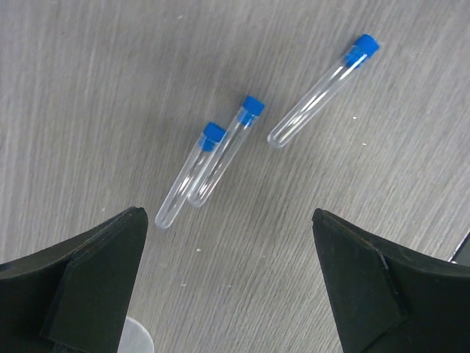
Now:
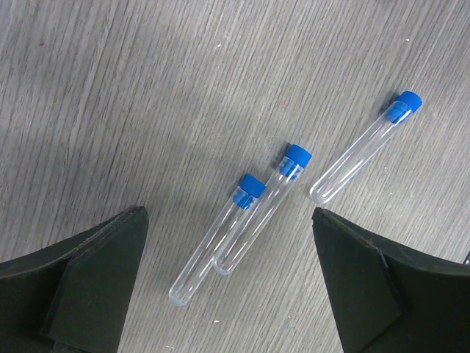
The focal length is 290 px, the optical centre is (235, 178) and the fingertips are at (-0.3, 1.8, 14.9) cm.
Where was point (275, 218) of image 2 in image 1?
[237, 159]
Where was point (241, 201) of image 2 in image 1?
[206, 146]
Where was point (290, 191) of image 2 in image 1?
[248, 135]
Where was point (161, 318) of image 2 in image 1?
[155, 240]
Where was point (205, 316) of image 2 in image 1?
[188, 244]
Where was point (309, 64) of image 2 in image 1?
[261, 22]
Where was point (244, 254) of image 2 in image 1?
[212, 189]
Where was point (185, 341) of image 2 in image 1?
[175, 262]
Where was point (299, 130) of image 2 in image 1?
[257, 83]
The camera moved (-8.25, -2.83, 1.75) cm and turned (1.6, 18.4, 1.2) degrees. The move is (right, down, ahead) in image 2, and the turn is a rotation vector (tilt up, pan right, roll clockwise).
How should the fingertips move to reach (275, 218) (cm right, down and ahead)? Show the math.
Same point in image 1: (237, 159)
Lens distortion: small
Corrected for the turn = (237, 159) rotated by (-1.6, -18.4, -1.2) degrees = (140, 167)
Shift in x = 140 − 275 = -135 px
Pixels from centre = 140 − 235 = -95 px
Depth = (focal length × move right − pixels from centre × move ahead) / shift = (290 × (-8.25) − (-95) × 1.75) / (-135) = (-2392.5 − (-166.25)) / (-135) = -2226.25 / (-135) = 16.5 cm
Right of the camera = (x − centre x) × depth / focal length = (275 − 235) × 16.5 / 290 = 2.3 cm
Down from the camera = (y − centre y) × depth / focal length = (218 − 178) × 16.5 / 290 = 2.3 cm
From the fingertips = (right, down, depth) − fingertips = (2.3, 2.3, 16.5) − (-0.3, 1.8, 14.9) = (2.6, 0.5, 1.6) cm
If I closed now, would that point be between the fingertips? maybe
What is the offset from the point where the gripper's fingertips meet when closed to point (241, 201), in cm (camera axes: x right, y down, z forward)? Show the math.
Same point in image 1: (206, 146)
Lens distortion: small
Corrected for the turn = (206, 146) rotated by (-1.6, -18.4, -1.2) degrees = (105, 153)
Shift in x = 105 − 241 = -136 px
Pixels from centre = 105 − 235 = -130 px
Depth = (focal length × move right − pixels from centre × move ahead) / shift = (290 × (-8.25) − (-130) × 1.75) / (-136) = (-2392.5 − (-227.5)) / (-136) = -2165 / (-136) = 15.9 cm
Right of the camera = (x − centre x) × depth / focal length = (241 − 235) × 15.9 / 290 = 0.3 cm
Down from the camera = (y − centre y) × depth / focal length = (201 − 178) × 15.9 / 290 = 1.3 cm
From the fingertips = (right, down, depth) − fingertips = (0.3, 1.3, 15.9) − (-0.3, 1.8, 14.9) = (0.6, -0.5, 1.0) cm
If I closed now, would that point be between the fingertips? maybe
